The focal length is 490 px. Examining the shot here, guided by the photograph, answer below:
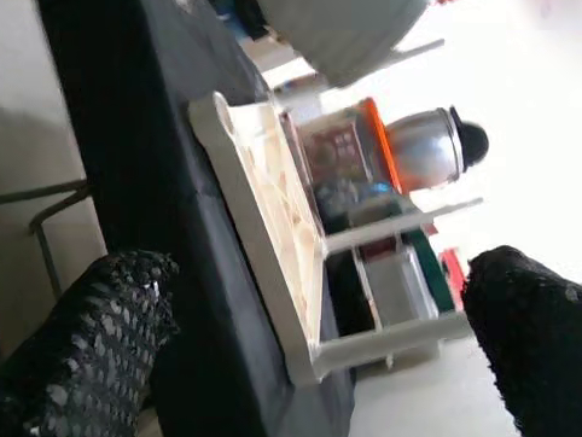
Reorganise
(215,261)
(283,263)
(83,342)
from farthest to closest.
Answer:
(283,263)
(215,261)
(83,342)

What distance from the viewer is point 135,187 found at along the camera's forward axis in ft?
1.599

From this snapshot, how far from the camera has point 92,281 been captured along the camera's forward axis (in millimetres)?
79

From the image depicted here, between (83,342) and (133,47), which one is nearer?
(83,342)

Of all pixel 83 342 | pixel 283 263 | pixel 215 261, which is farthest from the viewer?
pixel 283 263

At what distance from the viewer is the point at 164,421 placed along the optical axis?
45.3cm

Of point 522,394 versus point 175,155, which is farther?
point 175,155

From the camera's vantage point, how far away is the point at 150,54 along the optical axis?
0.507 metres

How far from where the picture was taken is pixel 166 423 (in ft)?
1.487

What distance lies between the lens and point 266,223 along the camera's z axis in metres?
0.578

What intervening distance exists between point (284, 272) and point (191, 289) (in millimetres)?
152

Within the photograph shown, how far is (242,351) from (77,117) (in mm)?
293

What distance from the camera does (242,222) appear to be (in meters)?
0.563

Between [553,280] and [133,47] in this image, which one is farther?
[133,47]

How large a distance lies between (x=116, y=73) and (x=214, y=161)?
0.134 m

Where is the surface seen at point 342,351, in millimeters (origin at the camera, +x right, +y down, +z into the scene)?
(63, 165, 602)

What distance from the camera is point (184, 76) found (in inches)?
22.21

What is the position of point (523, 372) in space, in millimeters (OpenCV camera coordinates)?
(38, 25, 80)

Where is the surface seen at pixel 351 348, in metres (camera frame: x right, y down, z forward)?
(0.075, 0.160, 0.602)

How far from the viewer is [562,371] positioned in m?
0.072

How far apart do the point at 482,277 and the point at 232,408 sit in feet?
1.333

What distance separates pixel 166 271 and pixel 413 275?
3.869 ft

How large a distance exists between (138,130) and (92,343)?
46.0 centimetres
